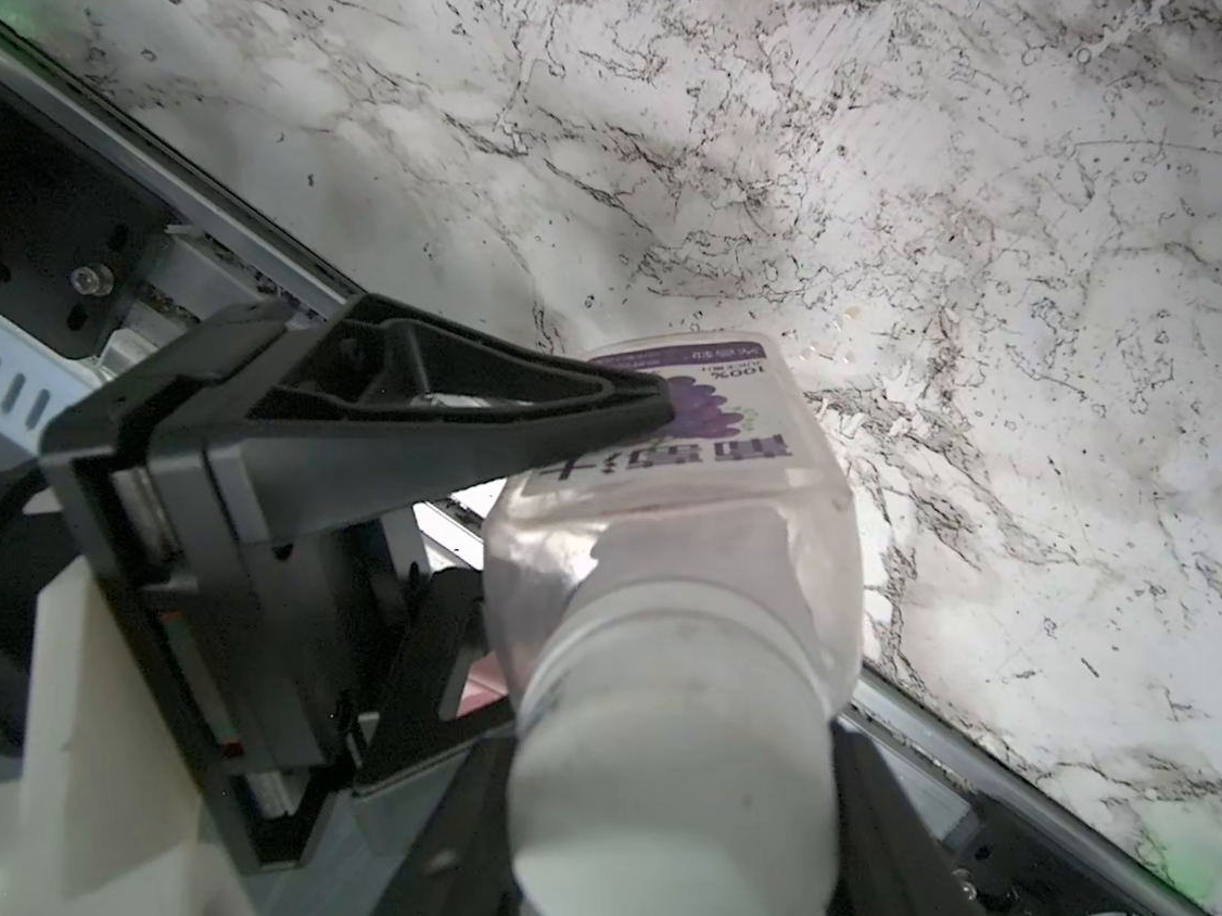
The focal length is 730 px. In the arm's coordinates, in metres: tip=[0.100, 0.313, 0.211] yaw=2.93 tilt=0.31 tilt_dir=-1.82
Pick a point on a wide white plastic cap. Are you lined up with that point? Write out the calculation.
Wide white plastic cap: at (679, 822)
Spot straight below the gripper: (694, 786)
Gap right in the picture ≈ -0.002 m
Gap up in the picture ≈ 0.009 m (measured in the arm's xy plane; from this camera angle, the point appears below the landing spot)
Picture right, in the arm's axes = (cos(yaw), sin(yaw)) = (cos(2.93), sin(2.93)) = (-0.978, 0.210)
Picture up, in the arm's axes = (-sin(yaw), cos(yaw)) = (-0.210, -0.978)
Move = gap right * picture right + gap up * picture up = -0.002 * (-0.978, 0.210) + 0.009 * (-0.210, -0.978) = (0.000, -0.009) m
Goal = tip + move = (0.100, 0.313) + (0.000, -0.009) = (0.100, 0.304) m
Length of the move = sqrt(0.000^2 + (-0.009)^2) = 0.009 m
Lined up (within 0.02 m)? 0.009 < 0.02, so yes
